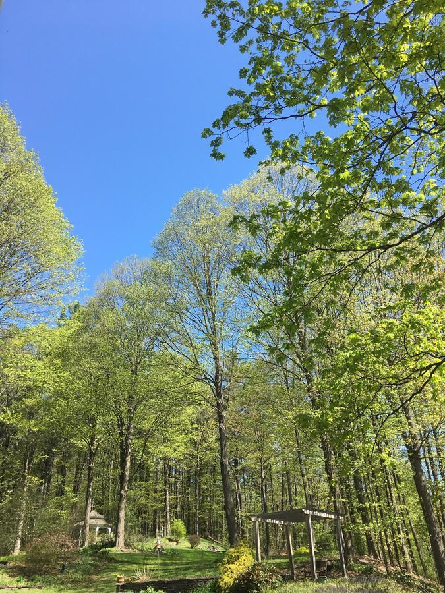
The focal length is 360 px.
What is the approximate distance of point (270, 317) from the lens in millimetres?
4992

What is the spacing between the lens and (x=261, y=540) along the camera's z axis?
1458 inches

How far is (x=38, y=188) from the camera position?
13.0m

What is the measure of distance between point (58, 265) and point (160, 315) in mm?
4412

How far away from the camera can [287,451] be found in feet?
60.4

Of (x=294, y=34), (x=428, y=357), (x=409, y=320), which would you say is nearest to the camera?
(x=294, y=34)

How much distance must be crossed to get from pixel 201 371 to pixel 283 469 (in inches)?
477

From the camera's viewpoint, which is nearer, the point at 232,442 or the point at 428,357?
the point at 428,357

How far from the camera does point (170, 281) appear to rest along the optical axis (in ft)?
44.8

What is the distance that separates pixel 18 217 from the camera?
41.5 ft

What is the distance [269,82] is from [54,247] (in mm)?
11084

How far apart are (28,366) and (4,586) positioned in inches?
272

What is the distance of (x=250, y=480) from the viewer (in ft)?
110

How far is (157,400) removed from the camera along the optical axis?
45.8ft

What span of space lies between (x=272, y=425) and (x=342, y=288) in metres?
13.8

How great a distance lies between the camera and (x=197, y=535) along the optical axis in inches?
961

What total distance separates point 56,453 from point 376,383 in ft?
96.8

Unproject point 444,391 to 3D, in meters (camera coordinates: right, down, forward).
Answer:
(5.67, 2.43, 9.20)

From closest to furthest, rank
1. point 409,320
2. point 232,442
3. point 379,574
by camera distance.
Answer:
point 409,320
point 379,574
point 232,442

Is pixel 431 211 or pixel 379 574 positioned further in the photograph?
pixel 379 574

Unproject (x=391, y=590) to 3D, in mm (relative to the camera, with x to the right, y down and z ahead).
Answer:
(3307, 5768, 7070)

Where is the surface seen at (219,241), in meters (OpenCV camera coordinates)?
(-0.10, -2.09, 13.71)
